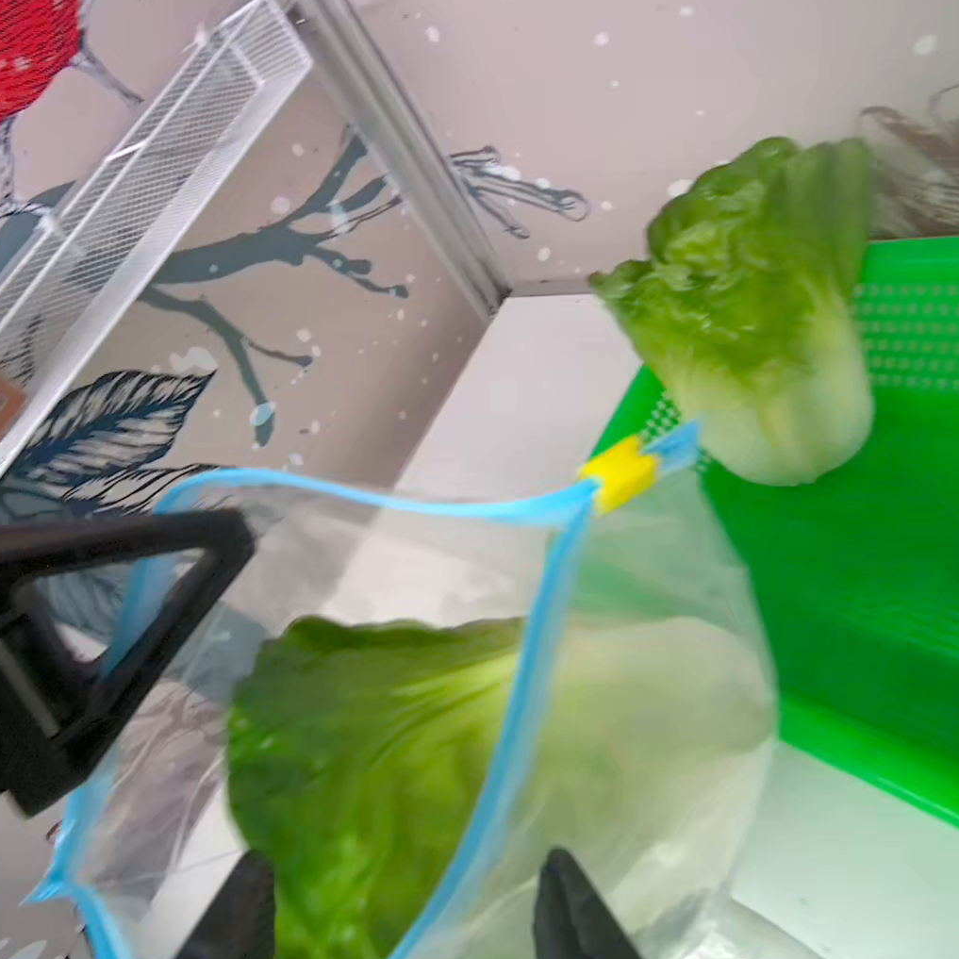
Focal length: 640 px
**Question:** gripper to the cabbage near (730,309): go left or go right?
**Answer:** Right.

**Question:** how far is the cabbage near (730,309) in front of gripper along the direction its pointing
**Answer:** 11.0 in.

**Question:** Using the camera on my hand, how far up or down is the cabbage near (730,309) from where I point?
**Answer:** 1.2 in up.

